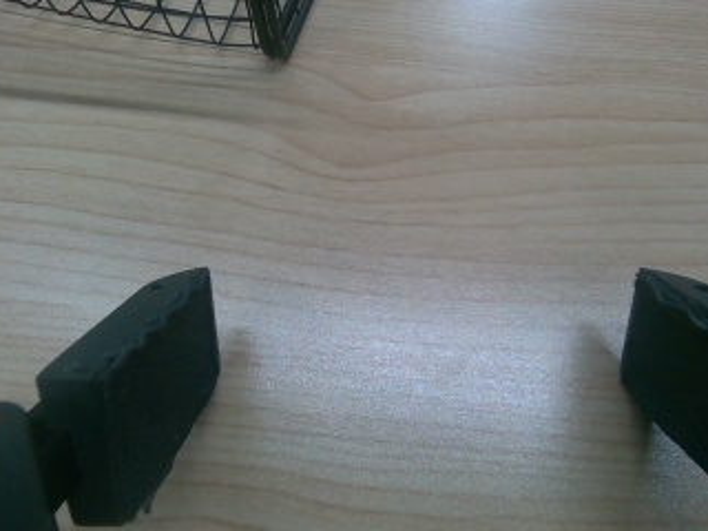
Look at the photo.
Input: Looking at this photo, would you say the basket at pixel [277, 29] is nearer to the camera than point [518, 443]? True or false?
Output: false
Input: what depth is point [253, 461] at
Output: approx. 97 mm
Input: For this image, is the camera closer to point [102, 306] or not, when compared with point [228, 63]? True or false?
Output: true
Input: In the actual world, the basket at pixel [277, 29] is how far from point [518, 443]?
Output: approx. 128 mm
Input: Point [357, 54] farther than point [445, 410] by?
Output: approx. 48 mm
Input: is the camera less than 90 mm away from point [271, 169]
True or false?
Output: false
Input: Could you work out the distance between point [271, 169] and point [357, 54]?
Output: approx. 49 mm
